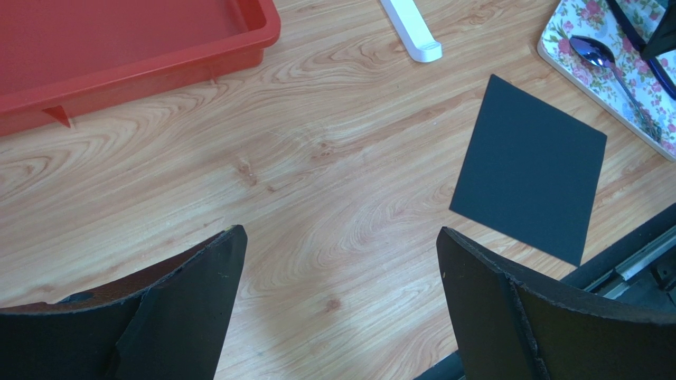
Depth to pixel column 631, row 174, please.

It's 49.0 cm away.

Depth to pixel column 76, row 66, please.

It's 34.8 cm away.

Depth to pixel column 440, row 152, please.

It's 42.6 cm away.

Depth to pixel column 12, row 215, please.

It's 31.7 cm away.

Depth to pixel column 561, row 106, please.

It's 47.9 cm away.

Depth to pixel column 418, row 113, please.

It's 42.6 cm away.

